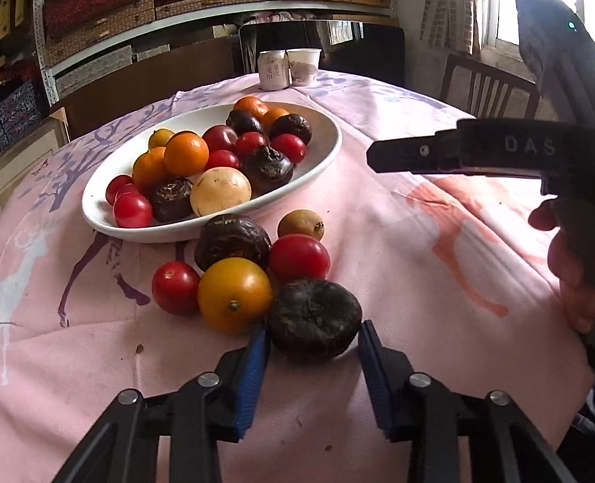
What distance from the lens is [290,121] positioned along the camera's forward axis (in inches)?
9.34

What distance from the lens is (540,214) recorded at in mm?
114

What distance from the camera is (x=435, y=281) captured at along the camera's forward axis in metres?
0.145

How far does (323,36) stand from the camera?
2.215 metres

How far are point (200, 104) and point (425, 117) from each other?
42.7 centimetres

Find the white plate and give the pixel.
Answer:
(321, 154)

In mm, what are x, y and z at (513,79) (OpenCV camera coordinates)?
(676, -546, 561)

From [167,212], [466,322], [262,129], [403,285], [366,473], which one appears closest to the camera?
[366,473]

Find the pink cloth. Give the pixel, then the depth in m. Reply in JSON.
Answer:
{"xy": [406, 243], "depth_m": 0.171}

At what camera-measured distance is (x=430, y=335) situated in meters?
0.120

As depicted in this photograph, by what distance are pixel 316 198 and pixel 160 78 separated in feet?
3.957

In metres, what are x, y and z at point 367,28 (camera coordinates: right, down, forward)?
(0.355, -1.177, 1.135)

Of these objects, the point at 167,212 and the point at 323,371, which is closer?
the point at 323,371

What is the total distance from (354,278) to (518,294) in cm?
10.7

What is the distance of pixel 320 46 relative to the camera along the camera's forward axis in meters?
2.258

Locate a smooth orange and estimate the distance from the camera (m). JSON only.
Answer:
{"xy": [233, 293], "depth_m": 0.117}

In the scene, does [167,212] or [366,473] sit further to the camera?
[167,212]

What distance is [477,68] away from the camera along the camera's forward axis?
0.643 metres

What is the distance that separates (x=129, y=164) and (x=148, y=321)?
0.217 meters

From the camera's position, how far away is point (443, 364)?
0.106 meters
